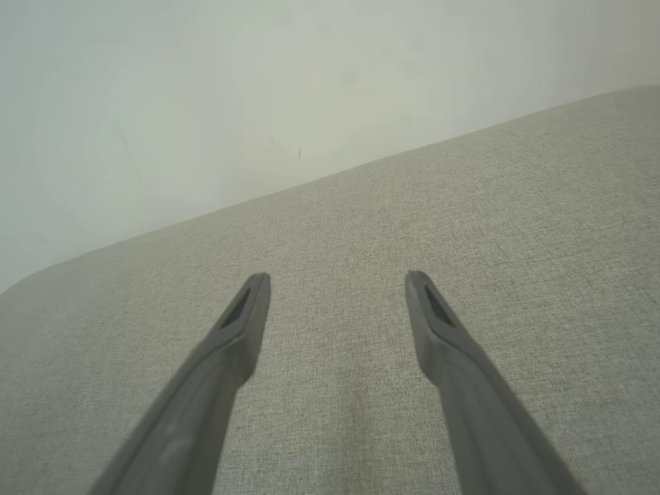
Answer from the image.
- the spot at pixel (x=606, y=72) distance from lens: 47.8 centimeters
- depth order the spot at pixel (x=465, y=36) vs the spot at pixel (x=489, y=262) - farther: the spot at pixel (x=465, y=36)
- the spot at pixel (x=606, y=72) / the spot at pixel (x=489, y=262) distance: 48.9 centimeters
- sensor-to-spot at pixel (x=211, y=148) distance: 59.9 centimeters
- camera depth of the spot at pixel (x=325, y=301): 23.3 centimeters
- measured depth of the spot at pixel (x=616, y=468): 11.0 centimeters
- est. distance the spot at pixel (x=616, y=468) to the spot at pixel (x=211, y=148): 63.1 centimeters
